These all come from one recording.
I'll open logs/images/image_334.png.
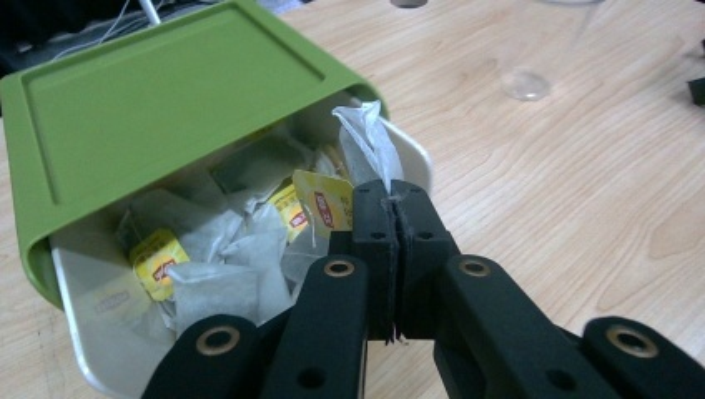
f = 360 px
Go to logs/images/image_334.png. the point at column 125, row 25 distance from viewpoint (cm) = 171
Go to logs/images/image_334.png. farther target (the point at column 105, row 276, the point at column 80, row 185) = point at column 105, row 276
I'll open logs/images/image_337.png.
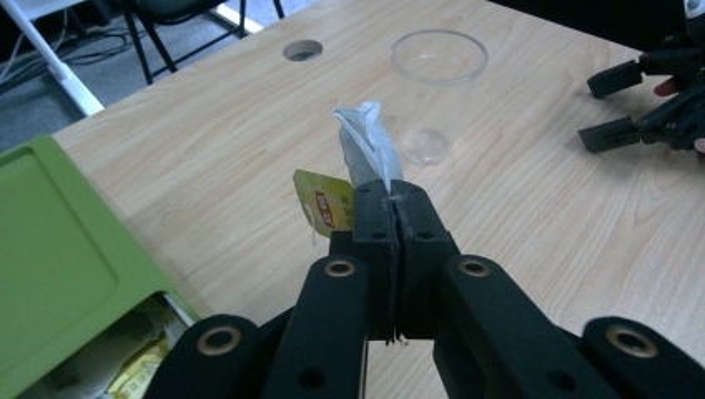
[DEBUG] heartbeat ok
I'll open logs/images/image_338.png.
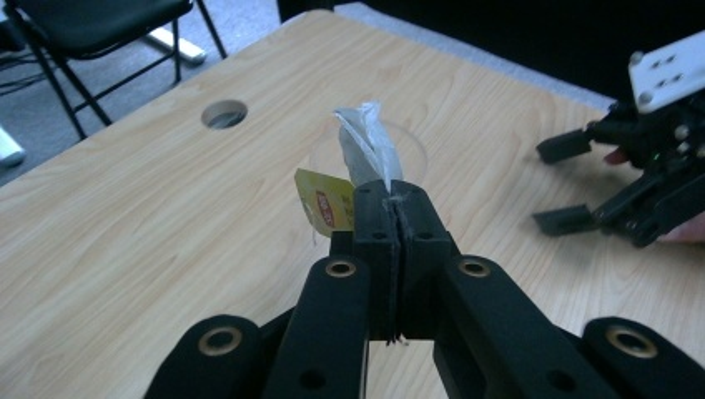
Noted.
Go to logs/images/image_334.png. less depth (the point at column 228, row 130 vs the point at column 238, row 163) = point at column 228, row 130
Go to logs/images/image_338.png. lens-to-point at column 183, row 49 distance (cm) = 156
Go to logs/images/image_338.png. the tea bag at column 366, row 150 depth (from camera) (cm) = 13
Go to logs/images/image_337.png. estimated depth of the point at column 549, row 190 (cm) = 30
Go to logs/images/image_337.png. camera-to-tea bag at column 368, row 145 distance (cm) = 13
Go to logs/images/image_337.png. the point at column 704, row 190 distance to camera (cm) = 29
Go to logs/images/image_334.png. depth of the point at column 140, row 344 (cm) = 15
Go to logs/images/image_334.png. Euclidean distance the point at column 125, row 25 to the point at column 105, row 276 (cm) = 203
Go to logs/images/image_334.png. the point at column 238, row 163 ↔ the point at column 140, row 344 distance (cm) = 11
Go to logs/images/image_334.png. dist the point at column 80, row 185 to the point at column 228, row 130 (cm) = 6
